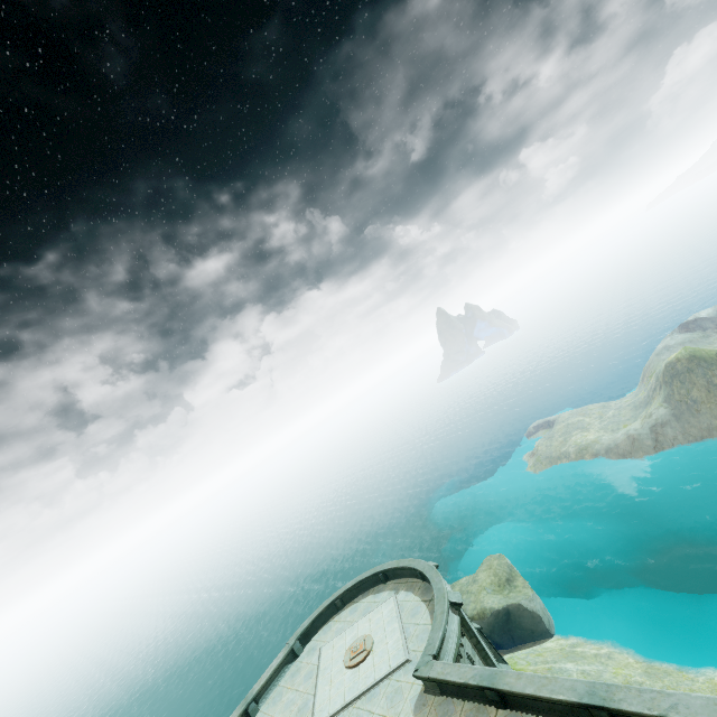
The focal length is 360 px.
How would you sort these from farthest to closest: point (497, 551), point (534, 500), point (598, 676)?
point (534, 500) > point (497, 551) > point (598, 676)

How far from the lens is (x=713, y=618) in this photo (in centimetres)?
2255

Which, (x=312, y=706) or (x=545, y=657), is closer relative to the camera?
(x=312, y=706)

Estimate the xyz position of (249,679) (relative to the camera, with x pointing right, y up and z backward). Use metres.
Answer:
(-16.64, -48.91, -54.62)

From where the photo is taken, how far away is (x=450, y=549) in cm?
5100

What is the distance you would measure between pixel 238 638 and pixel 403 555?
46182 mm

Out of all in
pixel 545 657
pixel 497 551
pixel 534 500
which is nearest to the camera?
pixel 545 657

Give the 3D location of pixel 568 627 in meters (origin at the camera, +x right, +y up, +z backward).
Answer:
(15.36, -19.71, -26.22)

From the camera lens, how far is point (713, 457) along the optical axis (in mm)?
33531

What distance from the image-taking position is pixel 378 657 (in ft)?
61.1

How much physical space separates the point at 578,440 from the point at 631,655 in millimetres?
28528

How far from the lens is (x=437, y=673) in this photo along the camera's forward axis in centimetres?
1455

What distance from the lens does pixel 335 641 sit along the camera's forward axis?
72.3 feet

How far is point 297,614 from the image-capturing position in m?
71.6

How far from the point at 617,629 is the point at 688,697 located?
65.2 ft

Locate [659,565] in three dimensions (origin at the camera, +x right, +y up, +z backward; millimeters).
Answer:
(26299, -18072, -31344)

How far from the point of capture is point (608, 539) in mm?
34375

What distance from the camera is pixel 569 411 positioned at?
5569 cm

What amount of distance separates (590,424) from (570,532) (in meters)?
17.6

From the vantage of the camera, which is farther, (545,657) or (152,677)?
(152,677)

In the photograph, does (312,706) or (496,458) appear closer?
(312,706)

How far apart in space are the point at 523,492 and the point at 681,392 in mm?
21152

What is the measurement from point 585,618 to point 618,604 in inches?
111
